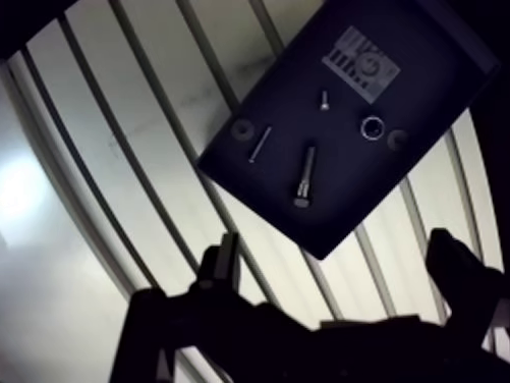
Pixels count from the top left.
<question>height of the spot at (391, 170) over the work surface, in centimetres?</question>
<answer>Its height is 1.8 cm.</answer>
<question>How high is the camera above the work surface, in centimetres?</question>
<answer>It's 30.3 cm up.</answer>
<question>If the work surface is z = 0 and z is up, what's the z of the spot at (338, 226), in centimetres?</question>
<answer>It's 1.5 cm up.</answer>
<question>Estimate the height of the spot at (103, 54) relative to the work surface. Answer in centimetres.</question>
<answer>Its height is 0.0 cm.</answer>
